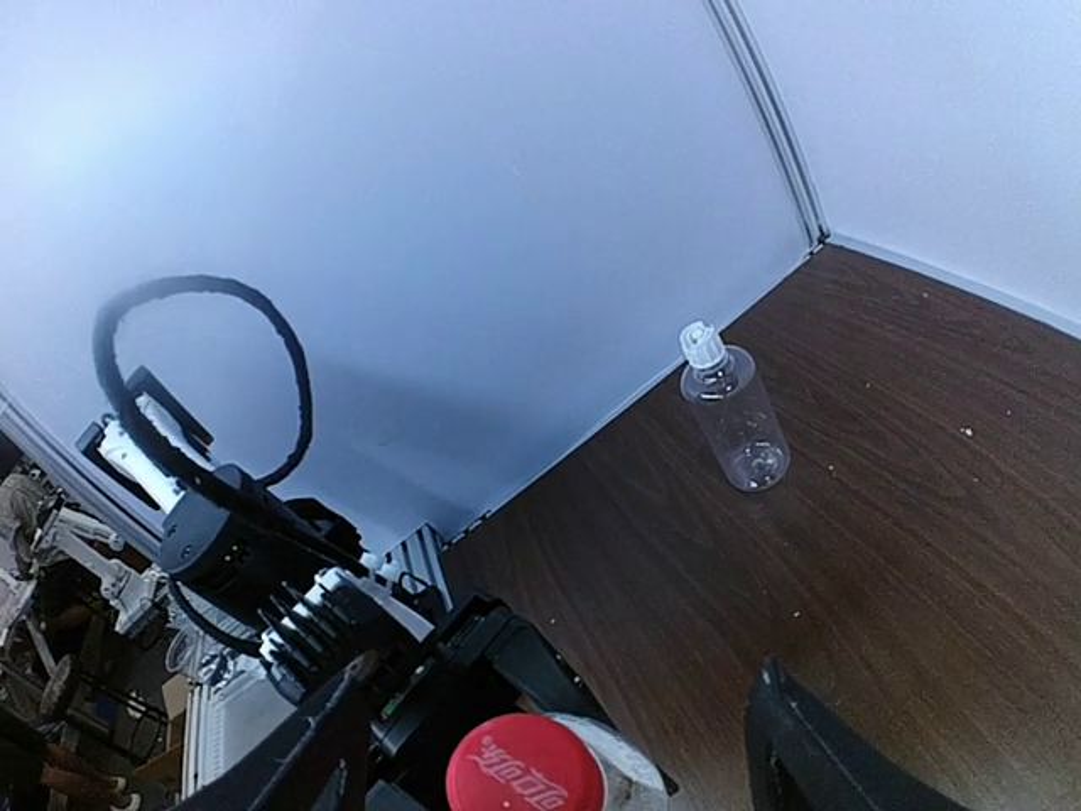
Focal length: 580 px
depth of the white cap at (700, 338) - 44.6cm.
object width the bottle at (722, 387) - 6.6cm.
breadth of the white cap at (700, 338) - 3.3cm.
deeper object, the bottle at (722, 387) vs the red cap at (519, 761) - The bottle.
